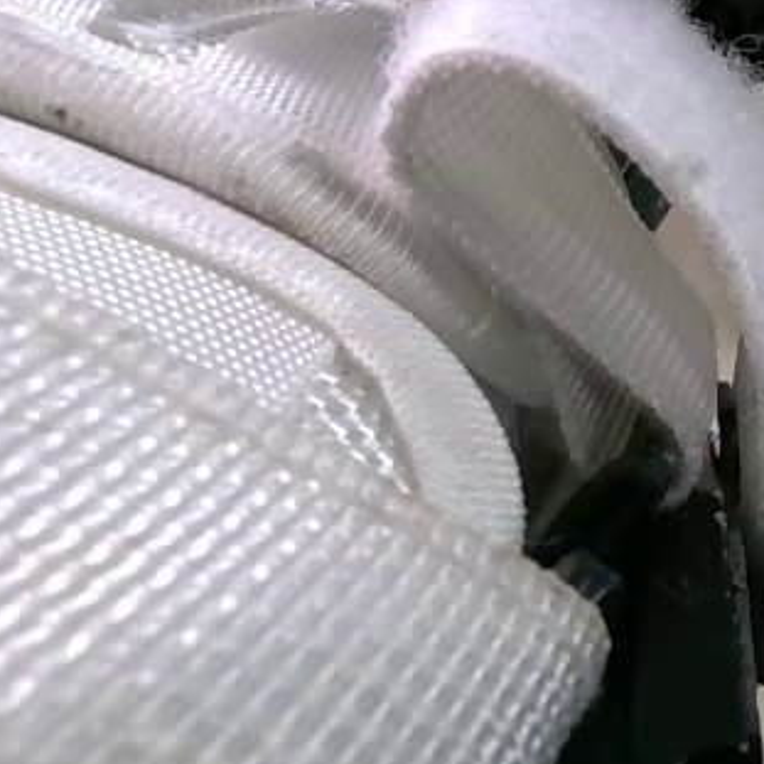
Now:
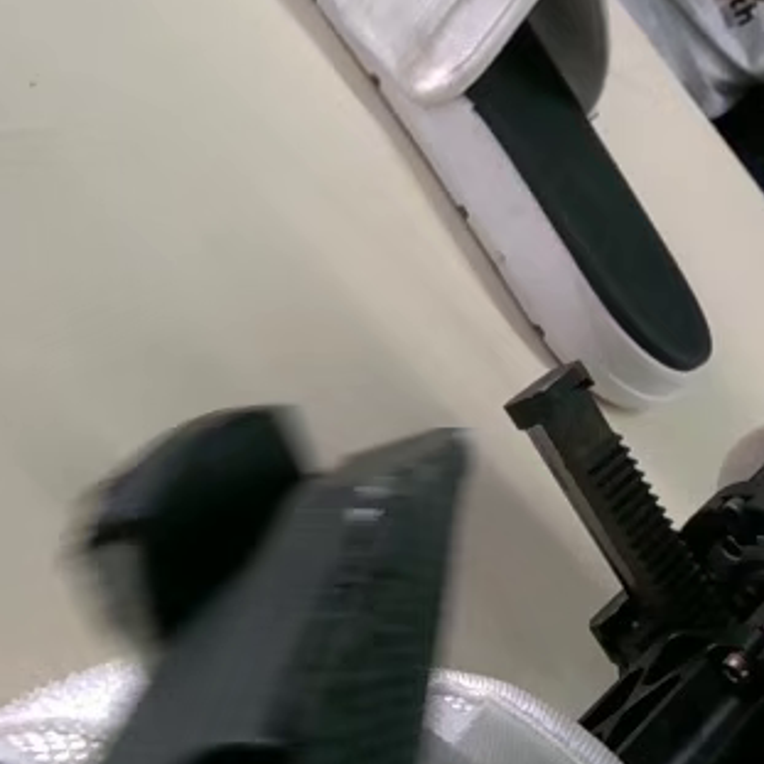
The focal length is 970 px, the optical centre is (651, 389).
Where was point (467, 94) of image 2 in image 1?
out of view
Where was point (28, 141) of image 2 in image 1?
out of view
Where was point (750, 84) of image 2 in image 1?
out of view
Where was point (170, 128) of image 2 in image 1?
out of view
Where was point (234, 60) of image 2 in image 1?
out of view
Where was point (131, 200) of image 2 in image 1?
out of view
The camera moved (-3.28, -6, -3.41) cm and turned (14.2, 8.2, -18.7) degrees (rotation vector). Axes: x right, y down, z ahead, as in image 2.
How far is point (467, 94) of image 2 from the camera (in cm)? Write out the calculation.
Match in image 1: out of view, so can't triangulate
Depth ≈ 29.5 cm
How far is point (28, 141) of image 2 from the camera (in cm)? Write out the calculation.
Match in image 1: out of view, so can't triangulate
Depth ≈ 18.4 cm
